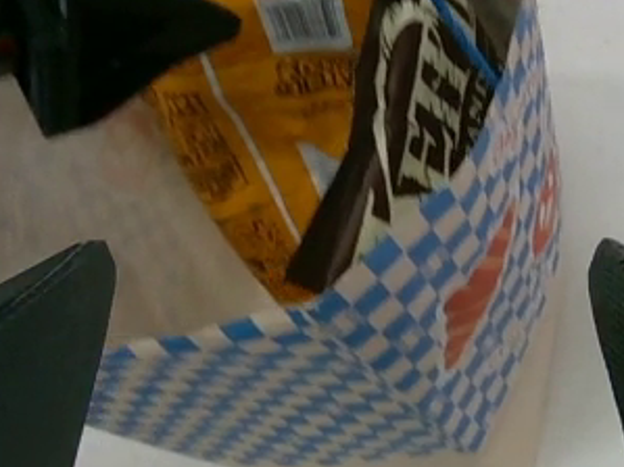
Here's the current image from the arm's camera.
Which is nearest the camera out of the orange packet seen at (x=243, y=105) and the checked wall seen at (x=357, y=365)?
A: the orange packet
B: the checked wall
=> B
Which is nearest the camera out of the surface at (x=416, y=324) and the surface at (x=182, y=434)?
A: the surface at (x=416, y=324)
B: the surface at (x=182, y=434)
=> A
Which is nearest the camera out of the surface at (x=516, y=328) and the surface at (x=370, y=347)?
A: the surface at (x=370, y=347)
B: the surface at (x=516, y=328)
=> A
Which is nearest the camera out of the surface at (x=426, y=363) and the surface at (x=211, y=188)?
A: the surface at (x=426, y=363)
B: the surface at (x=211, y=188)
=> A
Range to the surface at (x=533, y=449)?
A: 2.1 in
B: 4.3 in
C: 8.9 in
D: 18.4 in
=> D
